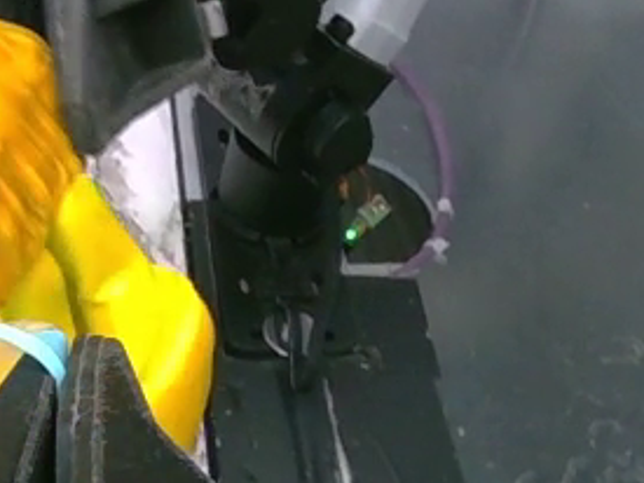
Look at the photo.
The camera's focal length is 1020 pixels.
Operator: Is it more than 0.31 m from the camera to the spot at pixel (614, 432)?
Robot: Yes
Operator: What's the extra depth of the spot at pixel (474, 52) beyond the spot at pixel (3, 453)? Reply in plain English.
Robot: Around 0.660 m, I think.
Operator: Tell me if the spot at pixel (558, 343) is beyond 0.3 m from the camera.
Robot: Yes
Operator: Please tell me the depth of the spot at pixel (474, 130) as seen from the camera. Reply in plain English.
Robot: About 0.698 m from the camera.
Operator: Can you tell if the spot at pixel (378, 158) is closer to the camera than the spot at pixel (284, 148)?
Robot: No
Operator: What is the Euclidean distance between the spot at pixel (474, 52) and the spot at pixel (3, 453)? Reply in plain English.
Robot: roughly 0.691 m
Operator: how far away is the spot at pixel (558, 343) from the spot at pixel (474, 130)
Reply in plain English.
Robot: approx 0.169 m
